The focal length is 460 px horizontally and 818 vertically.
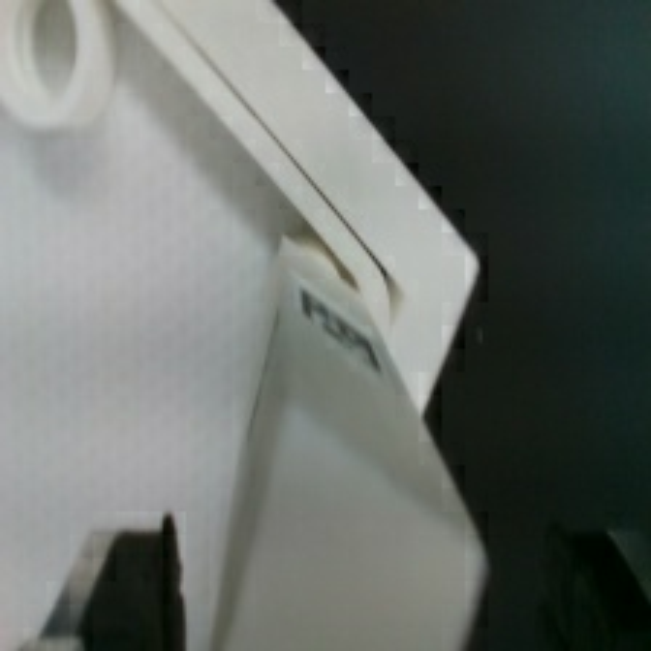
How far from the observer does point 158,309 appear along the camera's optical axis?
18.3 centimetres

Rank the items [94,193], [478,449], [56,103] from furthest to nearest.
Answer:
[478,449] → [94,193] → [56,103]

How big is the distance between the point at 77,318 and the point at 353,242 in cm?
11.0

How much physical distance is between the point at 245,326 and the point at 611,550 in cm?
13.8

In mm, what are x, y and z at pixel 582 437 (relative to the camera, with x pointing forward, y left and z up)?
(210, -115, -30)

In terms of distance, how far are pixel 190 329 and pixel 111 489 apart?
0.05m

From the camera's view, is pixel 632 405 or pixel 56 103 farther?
pixel 632 405

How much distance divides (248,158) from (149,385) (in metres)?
0.07

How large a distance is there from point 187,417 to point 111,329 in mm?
35

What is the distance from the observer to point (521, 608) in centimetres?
21.8

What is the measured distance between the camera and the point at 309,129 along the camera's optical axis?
157mm

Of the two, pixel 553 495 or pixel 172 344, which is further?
pixel 553 495

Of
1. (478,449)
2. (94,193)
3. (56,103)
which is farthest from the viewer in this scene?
(478,449)

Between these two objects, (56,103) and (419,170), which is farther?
(419,170)

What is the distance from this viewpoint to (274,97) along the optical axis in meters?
0.15

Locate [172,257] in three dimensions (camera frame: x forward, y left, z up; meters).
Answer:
(0.182, 0.062, 0.014)

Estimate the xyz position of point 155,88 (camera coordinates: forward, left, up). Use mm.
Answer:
(174, 66, 49)

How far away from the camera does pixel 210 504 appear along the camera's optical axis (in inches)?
7.69

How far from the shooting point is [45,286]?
17.8 centimetres

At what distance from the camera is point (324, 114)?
157 mm

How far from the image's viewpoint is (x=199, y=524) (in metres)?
0.20

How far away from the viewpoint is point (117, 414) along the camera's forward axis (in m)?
0.19

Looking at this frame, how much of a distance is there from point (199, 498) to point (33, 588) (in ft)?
0.23
